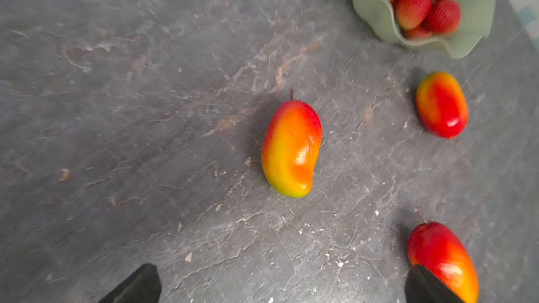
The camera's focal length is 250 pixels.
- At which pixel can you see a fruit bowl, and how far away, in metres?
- (377,20), 0.30 m
